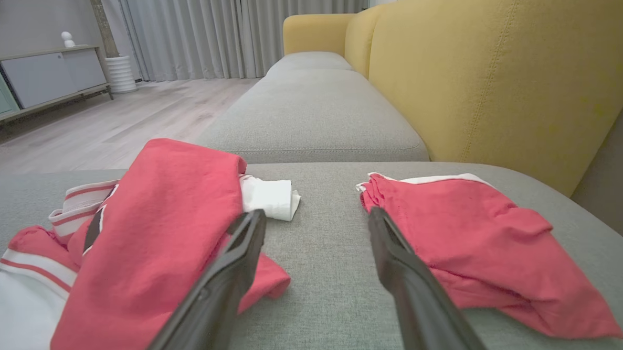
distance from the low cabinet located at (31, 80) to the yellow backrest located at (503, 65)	2.67 metres
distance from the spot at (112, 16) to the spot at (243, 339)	4.00 metres
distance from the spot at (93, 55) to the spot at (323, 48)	2.05 metres
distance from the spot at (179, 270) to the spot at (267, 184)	0.13 metres
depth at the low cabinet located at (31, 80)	1.77 metres
